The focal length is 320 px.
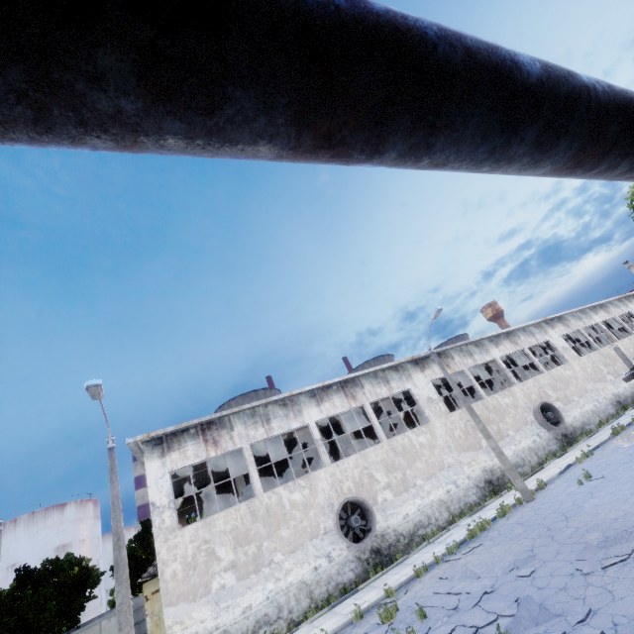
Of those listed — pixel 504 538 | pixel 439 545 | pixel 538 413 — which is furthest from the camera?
pixel 538 413

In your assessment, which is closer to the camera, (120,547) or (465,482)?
(120,547)

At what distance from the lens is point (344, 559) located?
15641 mm

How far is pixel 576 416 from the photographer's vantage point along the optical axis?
84.4 feet

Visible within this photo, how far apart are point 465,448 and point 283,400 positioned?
41.3ft

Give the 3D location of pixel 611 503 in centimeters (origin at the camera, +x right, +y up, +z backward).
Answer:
(996, -631, -1071)

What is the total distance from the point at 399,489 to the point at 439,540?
297 centimetres

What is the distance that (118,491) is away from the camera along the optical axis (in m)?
11.3

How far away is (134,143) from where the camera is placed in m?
1.02

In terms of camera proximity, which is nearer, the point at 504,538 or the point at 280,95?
the point at 280,95

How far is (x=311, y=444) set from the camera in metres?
36.8

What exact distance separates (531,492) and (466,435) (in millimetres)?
6347

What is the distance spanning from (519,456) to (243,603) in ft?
63.4

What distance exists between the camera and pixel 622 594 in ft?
20.7

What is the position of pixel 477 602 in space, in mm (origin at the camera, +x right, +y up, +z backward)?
(4324, -7677, -8516)

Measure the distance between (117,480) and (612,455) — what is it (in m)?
23.0

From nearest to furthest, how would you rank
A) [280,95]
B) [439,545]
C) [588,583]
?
1. [280,95]
2. [588,583]
3. [439,545]

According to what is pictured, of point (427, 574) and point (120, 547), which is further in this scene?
point (427, 574)

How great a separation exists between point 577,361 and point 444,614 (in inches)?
1191

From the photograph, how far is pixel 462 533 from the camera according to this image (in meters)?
15.6

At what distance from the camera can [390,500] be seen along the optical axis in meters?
17.9

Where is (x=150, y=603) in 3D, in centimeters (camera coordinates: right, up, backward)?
(-1171, -2012, -2223)

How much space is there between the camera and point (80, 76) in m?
0.81
